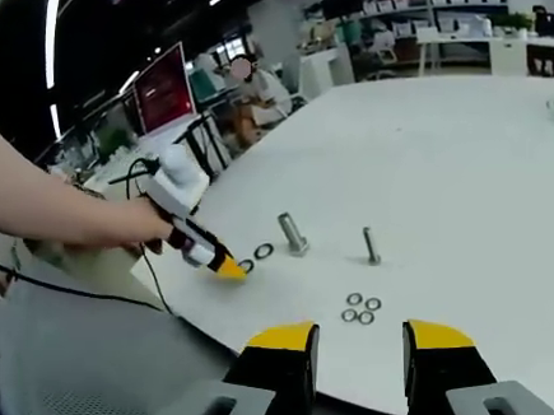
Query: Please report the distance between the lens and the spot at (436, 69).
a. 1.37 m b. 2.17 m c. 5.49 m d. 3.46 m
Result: d
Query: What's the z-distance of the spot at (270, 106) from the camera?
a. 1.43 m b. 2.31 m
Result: b
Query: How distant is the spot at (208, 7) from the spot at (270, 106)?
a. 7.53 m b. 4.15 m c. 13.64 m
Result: b
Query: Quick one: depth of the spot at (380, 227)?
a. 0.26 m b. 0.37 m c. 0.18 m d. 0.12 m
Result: b
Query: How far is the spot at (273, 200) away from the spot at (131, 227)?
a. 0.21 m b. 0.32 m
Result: b
